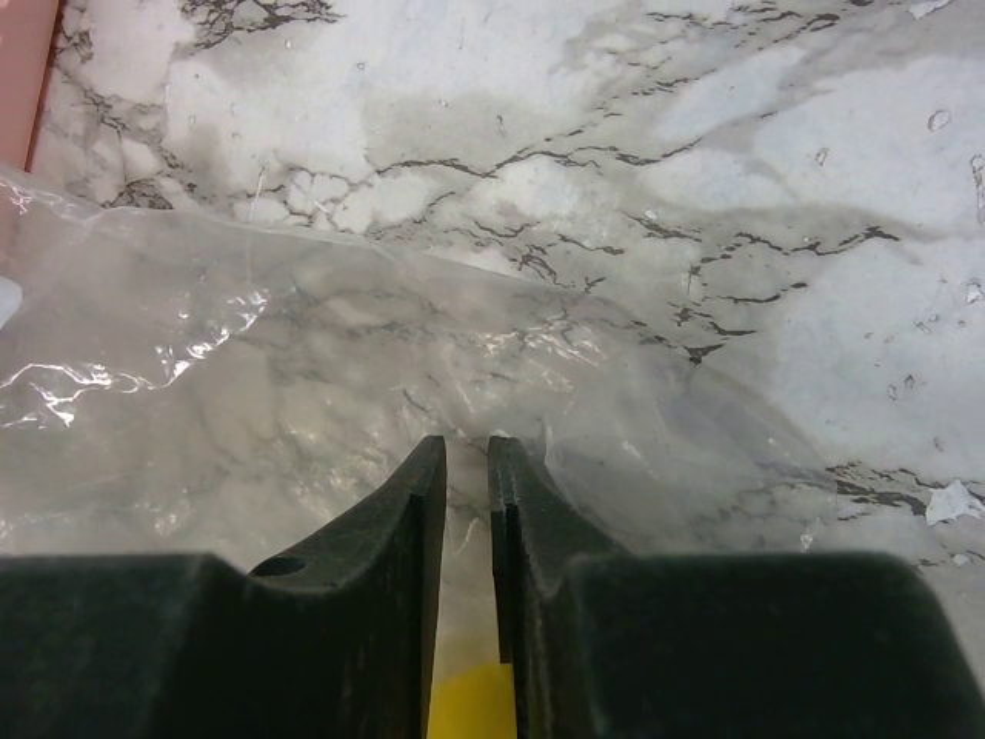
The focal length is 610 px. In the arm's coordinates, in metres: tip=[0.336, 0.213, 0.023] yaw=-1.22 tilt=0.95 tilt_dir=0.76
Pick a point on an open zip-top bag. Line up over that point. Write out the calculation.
Open zip-top bag: pixel (231, 354)
Where the gripper would land: (485, 441)
Offset right in the image ≈ -0.097 m
Offset up in the image ≈ 0.023 m
Image right, in the arm's axes = (cos(yaw), sin(yaw)) = (cos(-1.22), sin(-1.22)) = (0.344, -0.939)
Image up, in the arm's axes = (-sin(yaw), cos(yaw)) = (0.939, 0.344)
Move = offset right × image right + offset up × image up = -0.097 × (0.344, -0.939) + 0.023 × (0.939, 0.344) = (-0.012, 0.099) m
Goal = tip + move = (0.336, 0.213) + (-0.012, 0.099) = (0.324, 0.312) m
Length of the move = √((-0.012)² + 0.099²) = 0.100 m
Lined up before moving (within 0.02 m)? 0.100 ≥ 0.02, so no
